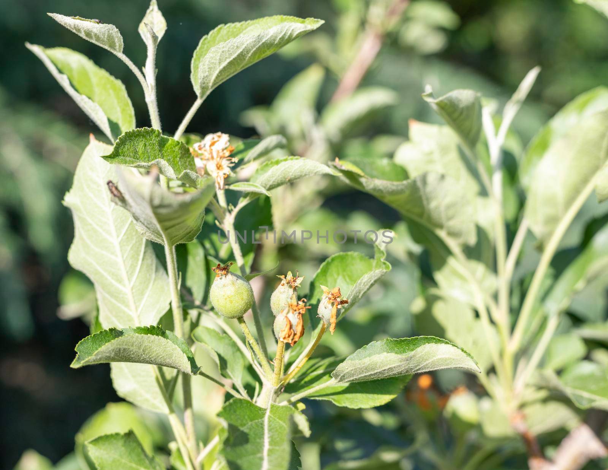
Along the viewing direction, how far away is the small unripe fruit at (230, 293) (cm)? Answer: 23.3
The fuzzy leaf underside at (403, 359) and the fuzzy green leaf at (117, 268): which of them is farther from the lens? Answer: fuzzy green leaf
